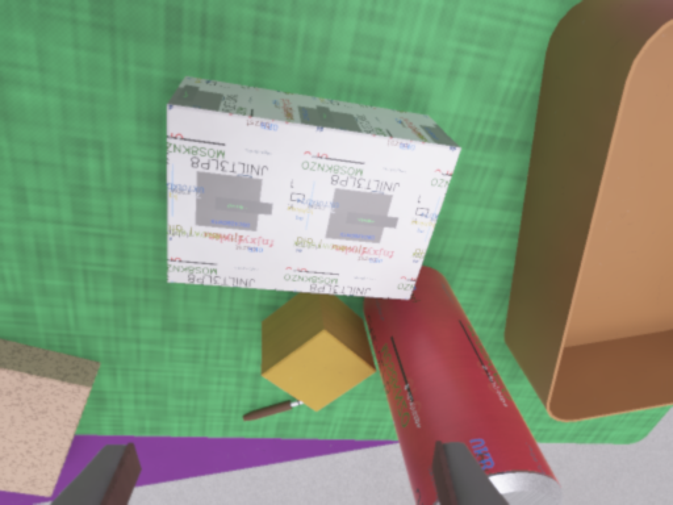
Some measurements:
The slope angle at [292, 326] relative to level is 90 deg.
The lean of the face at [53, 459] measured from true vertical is 90 deg.
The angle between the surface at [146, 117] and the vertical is 90 deg.
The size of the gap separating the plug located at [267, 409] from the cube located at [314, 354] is 3.5 cm.
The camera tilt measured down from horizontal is 56 deg.
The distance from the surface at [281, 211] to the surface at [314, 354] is 8.5 cm.
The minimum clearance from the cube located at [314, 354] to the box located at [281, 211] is 2.4 cm.
